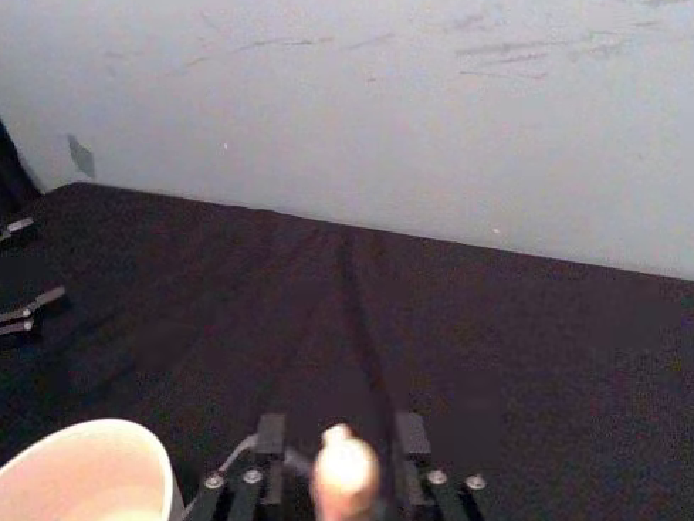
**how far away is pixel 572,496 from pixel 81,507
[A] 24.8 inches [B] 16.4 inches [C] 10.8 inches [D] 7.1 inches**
C

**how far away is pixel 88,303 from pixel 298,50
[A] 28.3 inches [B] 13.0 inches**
B

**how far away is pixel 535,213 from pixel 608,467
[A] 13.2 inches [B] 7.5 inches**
B

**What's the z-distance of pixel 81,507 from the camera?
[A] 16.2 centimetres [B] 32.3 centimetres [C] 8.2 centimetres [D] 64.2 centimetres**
B

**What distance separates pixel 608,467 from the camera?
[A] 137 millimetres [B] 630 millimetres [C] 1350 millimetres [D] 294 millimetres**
D

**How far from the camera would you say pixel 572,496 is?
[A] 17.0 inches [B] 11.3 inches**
B

